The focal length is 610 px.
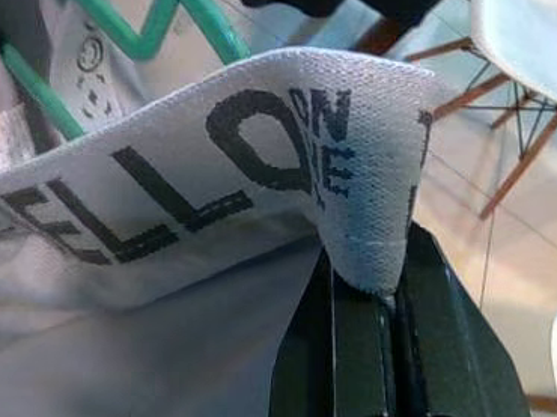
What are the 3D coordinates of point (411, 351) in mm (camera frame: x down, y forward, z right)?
(17, 72, 16)

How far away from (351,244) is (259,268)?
43 millimetres

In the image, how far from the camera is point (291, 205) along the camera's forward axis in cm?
9.9

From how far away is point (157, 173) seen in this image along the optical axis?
9.7 centimetres

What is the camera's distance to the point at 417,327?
73 millimetres

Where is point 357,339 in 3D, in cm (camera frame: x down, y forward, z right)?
(1.6, 7.5, 1.0)

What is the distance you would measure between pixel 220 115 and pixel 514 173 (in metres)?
1.31

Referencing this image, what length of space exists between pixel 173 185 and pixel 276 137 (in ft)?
0.07

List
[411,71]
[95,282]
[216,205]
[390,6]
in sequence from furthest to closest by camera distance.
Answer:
[390,6], [95,282], [216,205], [411,71]

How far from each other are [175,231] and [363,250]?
4.8 cm

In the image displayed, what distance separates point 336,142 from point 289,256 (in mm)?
49

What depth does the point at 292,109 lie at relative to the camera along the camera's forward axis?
7.6cm

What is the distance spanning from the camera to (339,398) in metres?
0.07

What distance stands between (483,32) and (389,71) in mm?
1110

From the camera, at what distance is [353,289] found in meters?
0.08

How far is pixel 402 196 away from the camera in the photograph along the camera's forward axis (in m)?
0.07

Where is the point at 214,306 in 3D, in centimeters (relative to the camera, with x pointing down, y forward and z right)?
(1.8, 12.0, -1.2)

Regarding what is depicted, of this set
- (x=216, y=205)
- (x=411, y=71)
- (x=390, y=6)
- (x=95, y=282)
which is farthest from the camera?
(x=390, y=6)

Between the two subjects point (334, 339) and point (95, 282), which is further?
point (95, 282)

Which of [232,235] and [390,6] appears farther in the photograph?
[390,6]

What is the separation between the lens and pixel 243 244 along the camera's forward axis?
112 mm

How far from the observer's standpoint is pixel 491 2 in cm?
111.8
